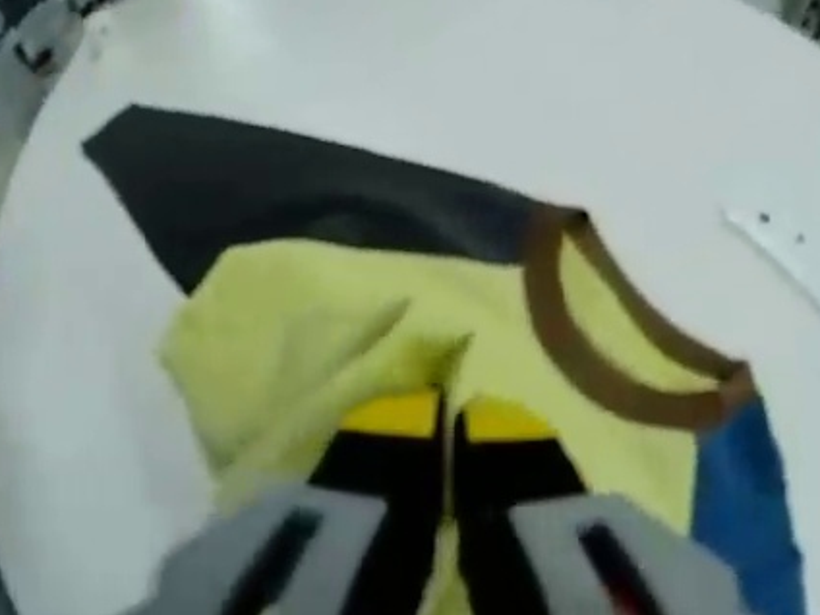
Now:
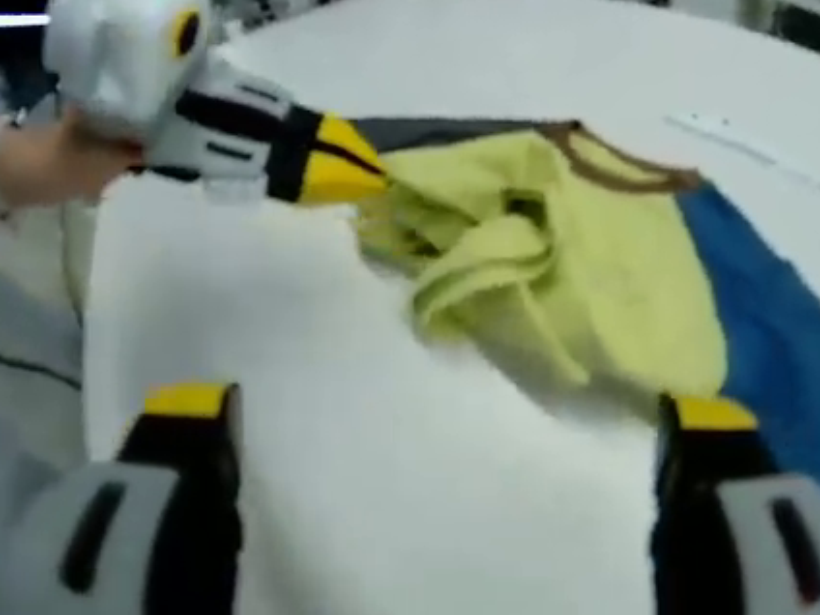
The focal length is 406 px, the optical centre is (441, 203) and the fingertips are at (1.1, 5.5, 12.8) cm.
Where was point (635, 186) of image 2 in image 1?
[641, 399]
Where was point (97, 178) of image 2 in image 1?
out of view
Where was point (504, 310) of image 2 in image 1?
out of view
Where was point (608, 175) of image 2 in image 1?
[603, 362]
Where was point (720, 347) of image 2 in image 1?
out of view
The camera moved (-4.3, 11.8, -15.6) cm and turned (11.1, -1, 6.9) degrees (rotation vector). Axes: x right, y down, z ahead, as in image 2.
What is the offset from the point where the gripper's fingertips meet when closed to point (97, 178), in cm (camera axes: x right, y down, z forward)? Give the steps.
In image 1: out of view, so can't triangulate
Depth by eye ≈ 16.0 cm
Right of the camera ≈ -18.5 cm
Down from the camera ≈ -1.3 cm
From the fingertips = (right, down, depth) − fingertips = (-18.5, -1.3, 16.0) − (1.1, 5.5, 12.8) = (-19.6, -6.8, 3.2) cm
Is that point where the fingertips would close? no
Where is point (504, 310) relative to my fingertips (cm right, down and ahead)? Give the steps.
In image 1: out of view, so can't triangulate
Depth by eye ≈ 19.1 cm
Right of the camera ≈ 3.1 cm
Down from the camera ≈ 5.2 cm
From the fingertips = (right, down, depth) − fingertips = (3.1, 5.2, 19.1) − (1.1, 5.5, 12.8) = (2.0, -0.3, 6.3) cm
Is that point where the fingertips would close? no
